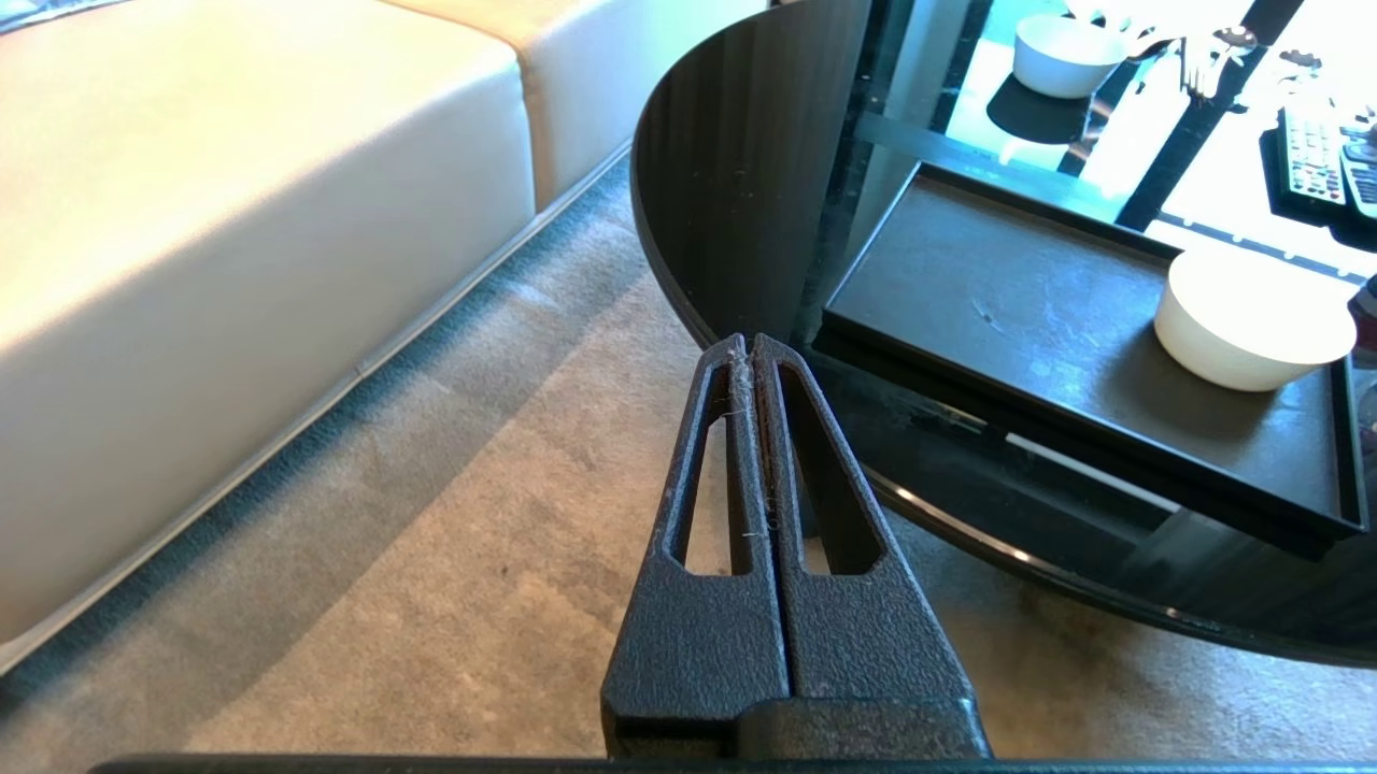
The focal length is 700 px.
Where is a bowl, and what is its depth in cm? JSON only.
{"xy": [1068, 52], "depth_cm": 82.8}
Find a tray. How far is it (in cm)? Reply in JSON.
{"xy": [992, 304], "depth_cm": 54.0}
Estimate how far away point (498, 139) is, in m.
0.936
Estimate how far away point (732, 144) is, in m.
0.683
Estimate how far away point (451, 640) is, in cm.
79.9
